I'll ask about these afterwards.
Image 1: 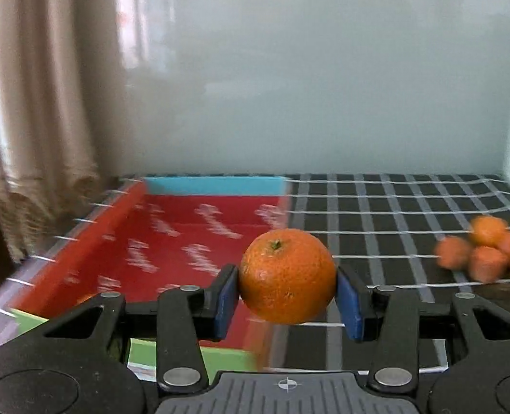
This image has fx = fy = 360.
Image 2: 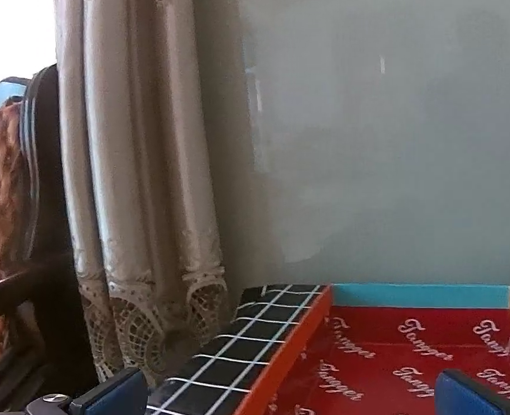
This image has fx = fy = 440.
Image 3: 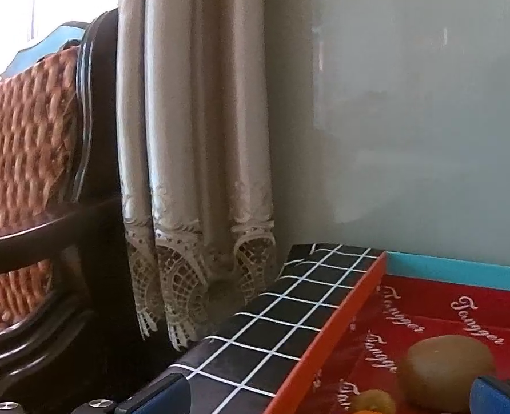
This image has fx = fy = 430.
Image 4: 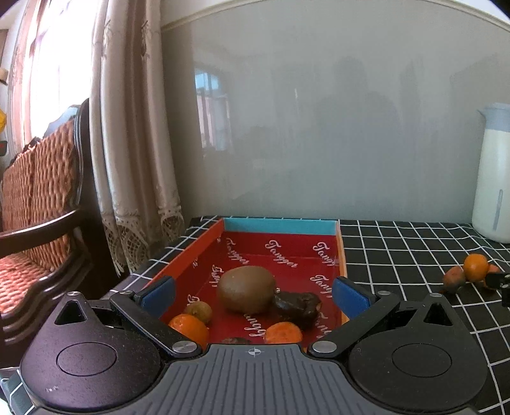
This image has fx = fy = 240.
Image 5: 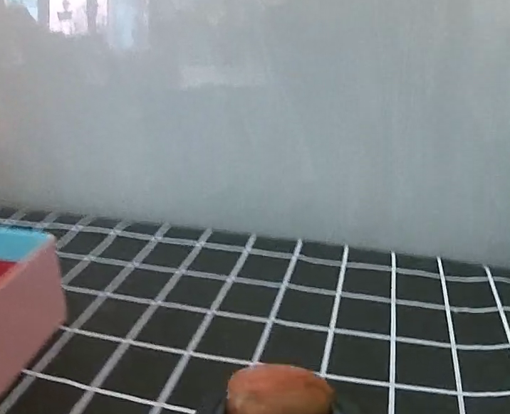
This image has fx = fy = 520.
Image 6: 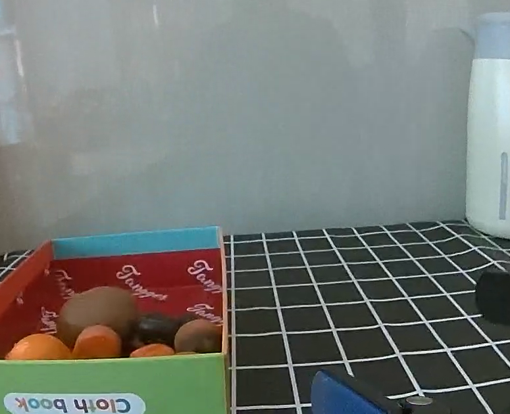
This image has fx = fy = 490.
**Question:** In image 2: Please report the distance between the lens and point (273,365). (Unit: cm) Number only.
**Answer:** 24.2

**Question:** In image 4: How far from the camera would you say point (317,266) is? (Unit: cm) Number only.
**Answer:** 29.9

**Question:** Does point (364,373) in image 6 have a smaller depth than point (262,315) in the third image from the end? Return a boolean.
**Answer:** false

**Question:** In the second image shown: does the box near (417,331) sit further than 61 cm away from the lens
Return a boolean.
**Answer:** false

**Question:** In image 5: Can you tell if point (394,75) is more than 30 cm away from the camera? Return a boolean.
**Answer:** true

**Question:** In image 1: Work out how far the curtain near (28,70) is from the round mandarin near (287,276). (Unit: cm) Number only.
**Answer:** 58.7

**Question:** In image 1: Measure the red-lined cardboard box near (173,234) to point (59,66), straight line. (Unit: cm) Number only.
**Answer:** 36.6

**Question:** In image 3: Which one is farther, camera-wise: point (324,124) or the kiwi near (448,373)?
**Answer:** point (324,124)

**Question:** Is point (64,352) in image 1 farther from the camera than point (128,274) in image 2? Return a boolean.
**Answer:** false

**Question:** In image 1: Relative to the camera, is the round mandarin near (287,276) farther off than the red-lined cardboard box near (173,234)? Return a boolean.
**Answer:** false

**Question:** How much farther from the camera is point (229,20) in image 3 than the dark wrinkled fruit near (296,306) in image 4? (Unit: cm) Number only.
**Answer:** 34.0

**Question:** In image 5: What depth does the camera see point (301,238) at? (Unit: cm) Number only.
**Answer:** 45.6

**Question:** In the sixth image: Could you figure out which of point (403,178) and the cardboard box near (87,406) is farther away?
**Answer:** point (403,178)

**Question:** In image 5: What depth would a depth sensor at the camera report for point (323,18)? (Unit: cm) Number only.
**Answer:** 39.9

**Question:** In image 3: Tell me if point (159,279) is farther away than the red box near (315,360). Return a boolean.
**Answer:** true

